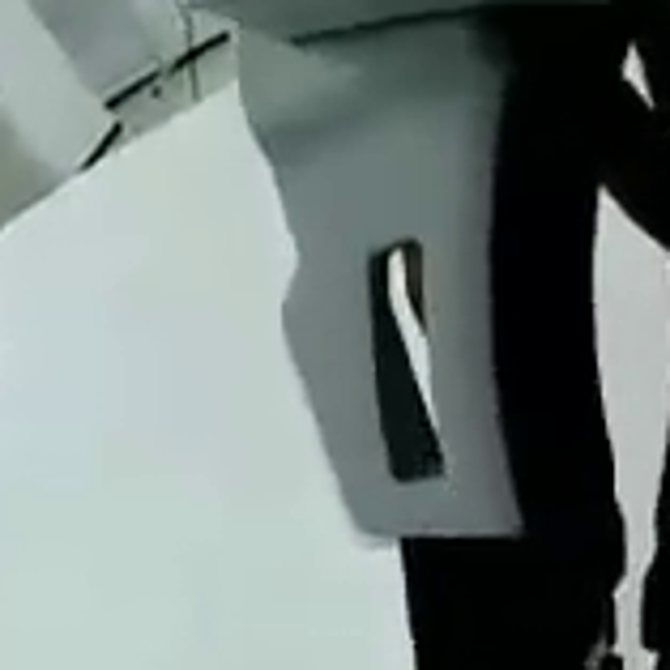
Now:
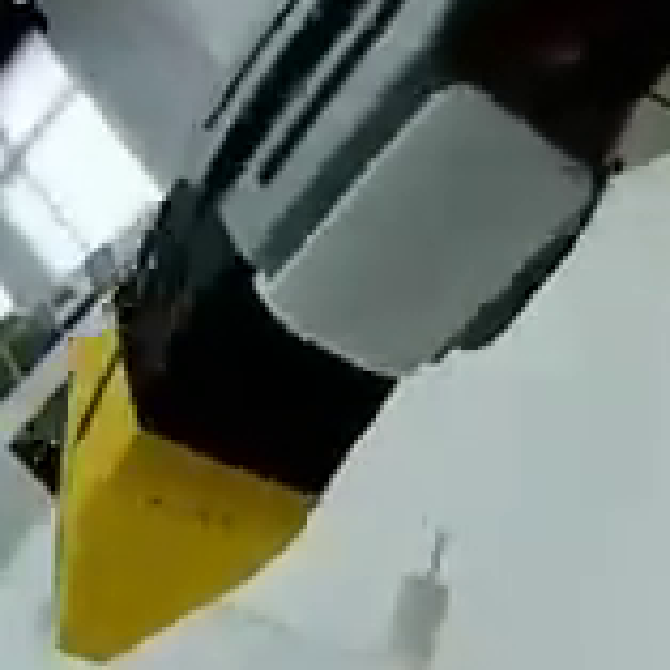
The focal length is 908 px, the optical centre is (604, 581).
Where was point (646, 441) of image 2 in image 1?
[263, 314]
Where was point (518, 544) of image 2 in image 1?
[140, 436]
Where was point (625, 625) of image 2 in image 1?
[231, 500]
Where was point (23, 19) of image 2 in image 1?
out of view
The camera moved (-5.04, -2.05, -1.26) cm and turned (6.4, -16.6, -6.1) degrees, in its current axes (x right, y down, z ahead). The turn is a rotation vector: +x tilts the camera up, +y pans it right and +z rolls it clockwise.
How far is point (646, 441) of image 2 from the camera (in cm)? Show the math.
In image 1: (263, 314)
Lens distortion: too large to triangulate
Depth ~ 45.5 cm
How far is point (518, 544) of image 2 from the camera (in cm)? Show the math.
In image 1: (140, 436)
Lens distortion: too large to triangulate
Depth ~ 45.0 cm
